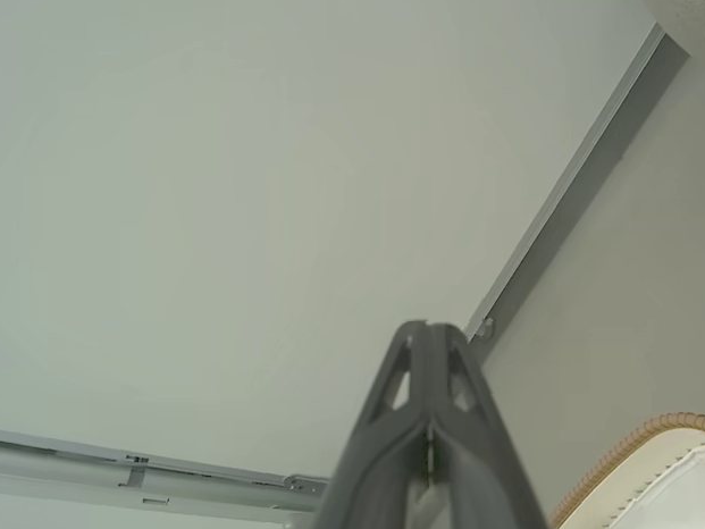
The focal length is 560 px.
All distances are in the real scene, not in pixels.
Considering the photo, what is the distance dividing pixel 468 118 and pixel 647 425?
42.7 centimetres

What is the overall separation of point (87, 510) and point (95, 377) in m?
0.185

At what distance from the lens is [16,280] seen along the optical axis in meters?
0.755

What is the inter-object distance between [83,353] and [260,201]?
0.352 metres

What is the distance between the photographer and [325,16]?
62.1 cm

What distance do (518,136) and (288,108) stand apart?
0.941ft

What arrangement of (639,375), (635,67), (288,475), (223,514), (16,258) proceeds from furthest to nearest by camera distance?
(288,475)
(223,514)
(16,258)
(635,67)
(639,375)

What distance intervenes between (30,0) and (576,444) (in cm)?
78.1

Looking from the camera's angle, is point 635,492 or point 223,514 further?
point 223,514

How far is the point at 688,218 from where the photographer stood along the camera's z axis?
601mm

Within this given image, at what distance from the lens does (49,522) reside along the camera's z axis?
75.2 centimetres

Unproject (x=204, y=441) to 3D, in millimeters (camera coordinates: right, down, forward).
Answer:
(-243, 294, 935)

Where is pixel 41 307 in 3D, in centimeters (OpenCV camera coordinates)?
(-41.2, 5.8, 77.8)

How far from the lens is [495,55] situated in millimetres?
648

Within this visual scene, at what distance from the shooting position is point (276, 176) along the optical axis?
2.328 ft

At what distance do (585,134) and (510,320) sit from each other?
32.0 centimetres

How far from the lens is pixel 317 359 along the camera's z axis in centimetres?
86.6

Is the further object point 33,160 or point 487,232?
point 487,232

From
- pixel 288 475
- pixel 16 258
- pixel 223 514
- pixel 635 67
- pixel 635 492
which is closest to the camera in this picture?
pixel 635 492

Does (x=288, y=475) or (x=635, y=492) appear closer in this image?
(x=635, y=492)

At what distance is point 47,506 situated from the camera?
30.25 inches

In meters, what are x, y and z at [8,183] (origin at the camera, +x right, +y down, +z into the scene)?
(-0.400, -0.094, 0.690)

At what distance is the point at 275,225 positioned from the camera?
29.30 inches
